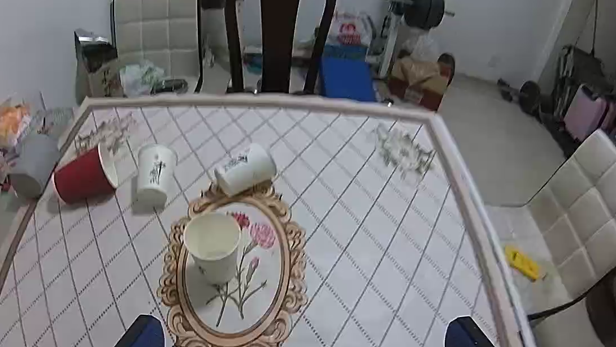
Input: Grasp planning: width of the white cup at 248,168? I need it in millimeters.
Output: About 59 mm.
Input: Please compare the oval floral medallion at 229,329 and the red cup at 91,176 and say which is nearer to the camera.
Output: The oval floral medallion.
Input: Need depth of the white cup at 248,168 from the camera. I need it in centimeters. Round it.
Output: About 57 cm.
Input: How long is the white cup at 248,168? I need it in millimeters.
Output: About 98 mm.
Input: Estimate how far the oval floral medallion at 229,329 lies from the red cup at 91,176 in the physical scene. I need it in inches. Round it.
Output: About 14 in.
